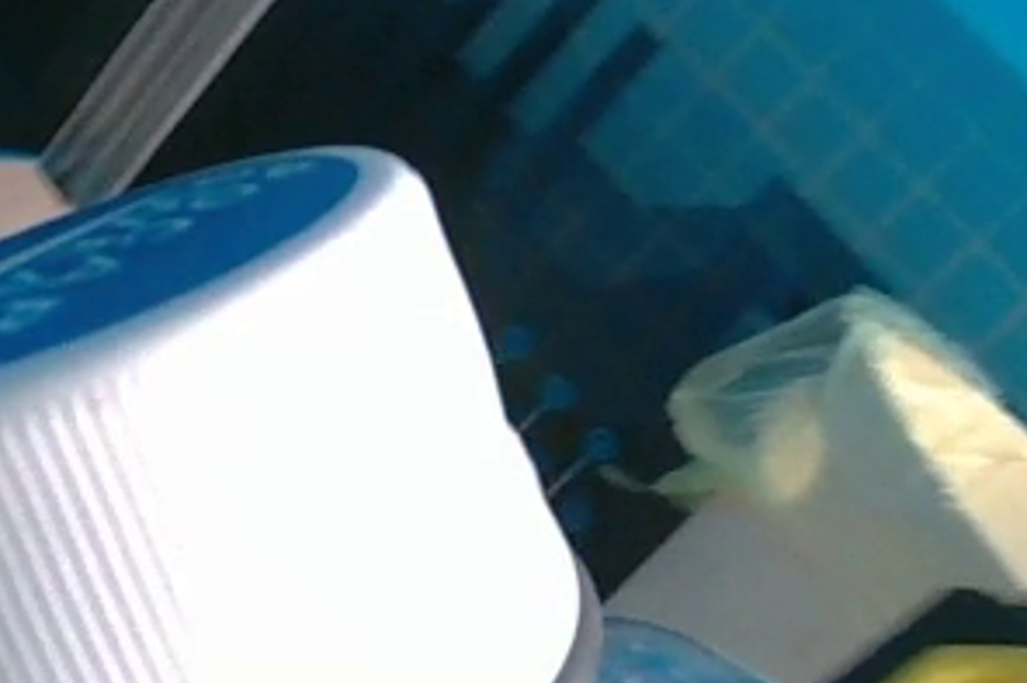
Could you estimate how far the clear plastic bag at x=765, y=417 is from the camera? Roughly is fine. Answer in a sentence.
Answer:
Relative to the camera, the clear plastic bag at x=765, y=417 sits at a depth of 46 centimetres.
